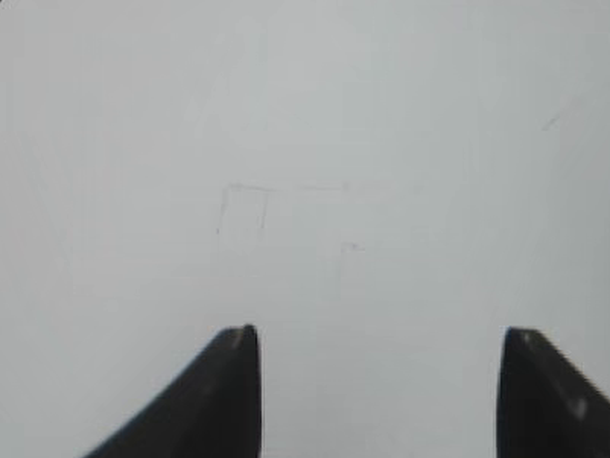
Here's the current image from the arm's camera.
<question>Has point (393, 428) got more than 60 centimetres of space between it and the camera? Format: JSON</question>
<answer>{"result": false}</answer>
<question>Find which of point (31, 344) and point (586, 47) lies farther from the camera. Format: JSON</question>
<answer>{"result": "point (586, 47)"}</answer>
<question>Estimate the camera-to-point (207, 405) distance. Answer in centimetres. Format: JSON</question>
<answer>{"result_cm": 9.3}</answer>
